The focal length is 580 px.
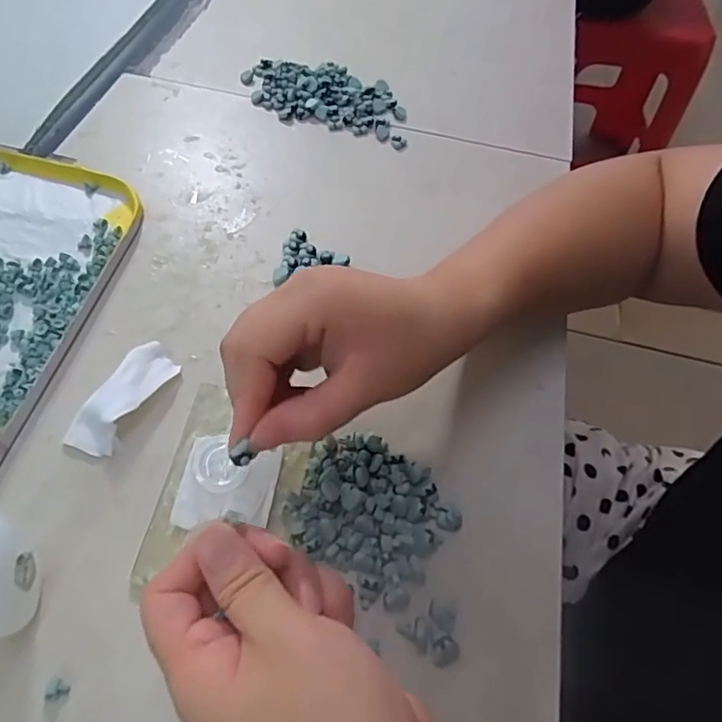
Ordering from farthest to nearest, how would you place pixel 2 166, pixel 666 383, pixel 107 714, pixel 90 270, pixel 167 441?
pixel 666 383 → pixel 2 166 → pixel 90 270 → pixel 167 441 → pixel 107 714

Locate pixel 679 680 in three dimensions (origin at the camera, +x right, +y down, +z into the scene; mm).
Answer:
(202, 202, 428)

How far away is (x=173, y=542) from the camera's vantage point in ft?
0.93

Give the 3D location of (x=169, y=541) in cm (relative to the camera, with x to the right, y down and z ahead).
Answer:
(-9.4, 8.6, 28.4)

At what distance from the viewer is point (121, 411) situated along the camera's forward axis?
11.83 inches

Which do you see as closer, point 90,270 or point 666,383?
point 90,270

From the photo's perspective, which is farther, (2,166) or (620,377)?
(620,377)

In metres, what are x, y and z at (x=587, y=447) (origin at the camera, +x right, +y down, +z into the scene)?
(0.175, 0.064, 0.488)

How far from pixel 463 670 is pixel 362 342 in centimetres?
15.6

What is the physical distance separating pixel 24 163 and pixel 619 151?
1.78m

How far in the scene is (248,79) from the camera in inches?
19.16

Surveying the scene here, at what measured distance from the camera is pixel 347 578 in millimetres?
292

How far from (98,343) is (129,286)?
4.6 centimetres

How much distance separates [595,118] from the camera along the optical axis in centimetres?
176.2

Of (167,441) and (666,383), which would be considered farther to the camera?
(666,383)

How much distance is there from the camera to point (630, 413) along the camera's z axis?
1.05 m

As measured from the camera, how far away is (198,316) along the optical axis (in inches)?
13.89

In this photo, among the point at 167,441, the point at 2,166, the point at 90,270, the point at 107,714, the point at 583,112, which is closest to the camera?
the point at 107,714

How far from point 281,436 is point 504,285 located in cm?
13.4

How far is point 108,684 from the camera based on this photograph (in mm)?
258

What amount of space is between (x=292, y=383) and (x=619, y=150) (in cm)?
180.7

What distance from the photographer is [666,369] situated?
101.6 centimetres

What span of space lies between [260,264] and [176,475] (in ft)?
0.51
